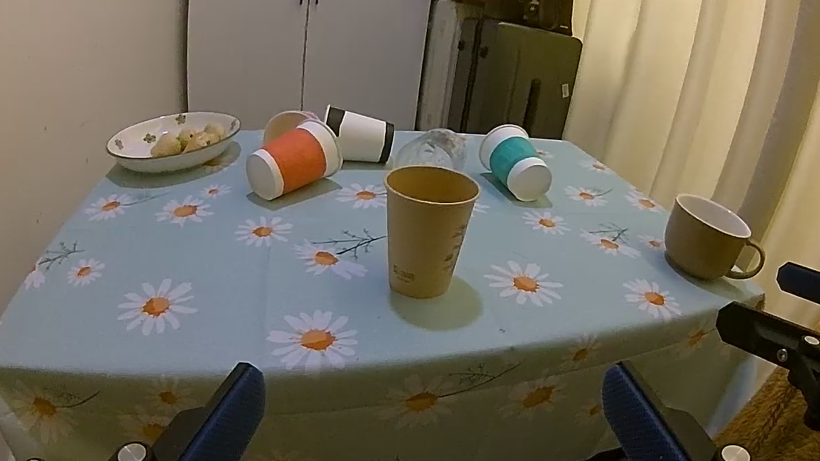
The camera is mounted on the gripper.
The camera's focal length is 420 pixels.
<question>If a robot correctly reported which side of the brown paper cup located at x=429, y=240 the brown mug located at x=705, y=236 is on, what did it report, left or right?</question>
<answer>right</answer>
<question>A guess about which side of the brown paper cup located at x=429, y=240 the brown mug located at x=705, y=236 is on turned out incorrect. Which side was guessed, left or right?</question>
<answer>left</answer>
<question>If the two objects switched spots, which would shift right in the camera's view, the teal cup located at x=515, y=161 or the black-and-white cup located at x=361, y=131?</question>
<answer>the black-and-white cup</answer>
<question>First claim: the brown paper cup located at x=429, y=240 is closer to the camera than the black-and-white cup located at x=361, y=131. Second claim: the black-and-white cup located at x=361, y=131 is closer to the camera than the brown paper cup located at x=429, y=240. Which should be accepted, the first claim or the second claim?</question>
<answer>the first claim</answer>
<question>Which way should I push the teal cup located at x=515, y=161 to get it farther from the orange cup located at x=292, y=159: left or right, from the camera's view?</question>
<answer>right</answer>
